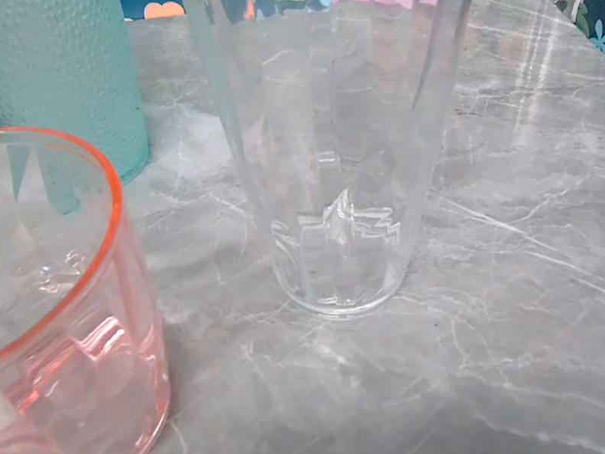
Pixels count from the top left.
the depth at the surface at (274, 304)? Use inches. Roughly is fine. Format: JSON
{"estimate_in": 9}
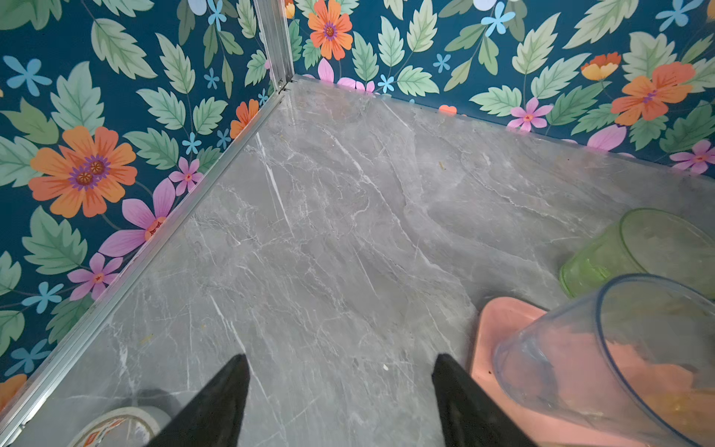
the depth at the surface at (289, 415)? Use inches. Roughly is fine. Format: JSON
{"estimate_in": 9}
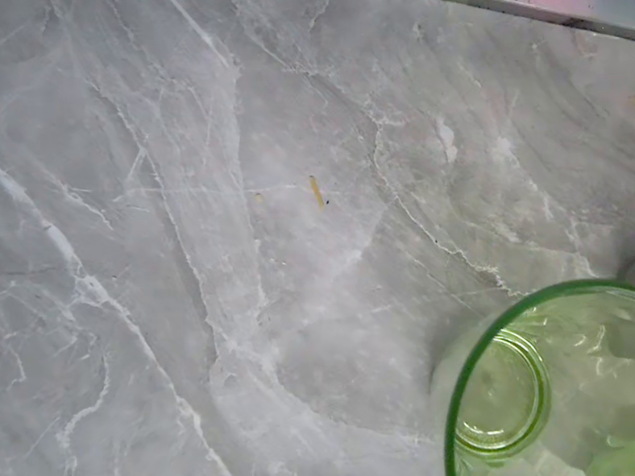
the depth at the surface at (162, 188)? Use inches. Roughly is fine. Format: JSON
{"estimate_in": 12}
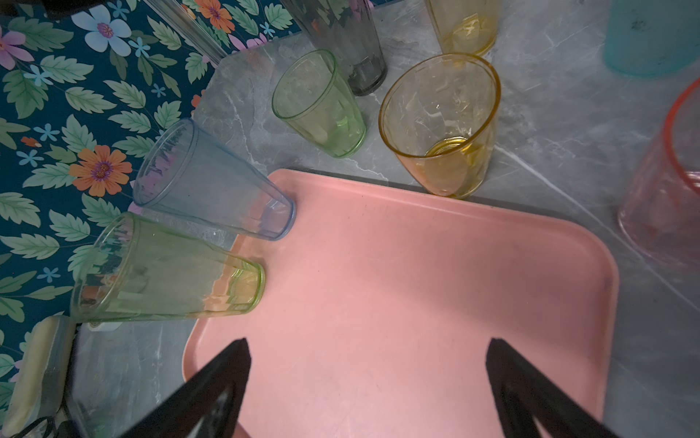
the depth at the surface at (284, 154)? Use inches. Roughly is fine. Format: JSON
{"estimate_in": 15}
